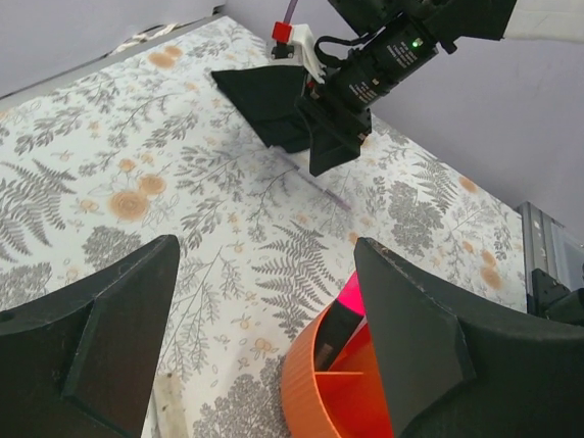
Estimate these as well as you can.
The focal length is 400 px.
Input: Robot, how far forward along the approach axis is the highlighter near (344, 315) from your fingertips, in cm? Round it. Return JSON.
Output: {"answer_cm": 5}
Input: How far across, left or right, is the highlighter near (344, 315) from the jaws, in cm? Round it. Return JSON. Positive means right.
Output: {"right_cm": 6}
